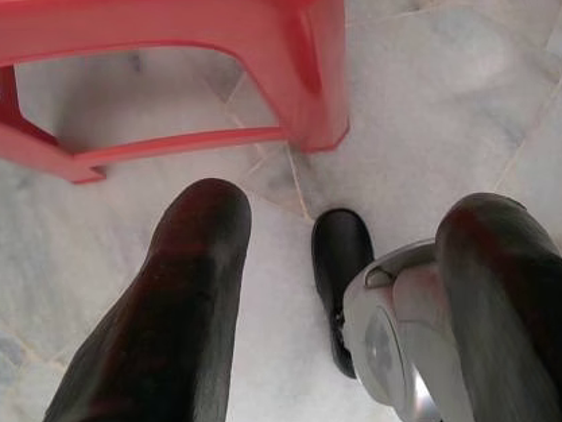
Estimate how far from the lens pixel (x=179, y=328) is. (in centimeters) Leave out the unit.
6.3
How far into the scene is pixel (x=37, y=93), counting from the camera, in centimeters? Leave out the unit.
65.6
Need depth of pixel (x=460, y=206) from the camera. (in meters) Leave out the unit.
0.107
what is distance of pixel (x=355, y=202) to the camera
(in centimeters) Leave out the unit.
65.3
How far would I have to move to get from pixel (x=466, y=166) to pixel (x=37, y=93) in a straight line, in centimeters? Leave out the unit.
51.7
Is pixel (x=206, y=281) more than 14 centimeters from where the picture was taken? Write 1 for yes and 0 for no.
0
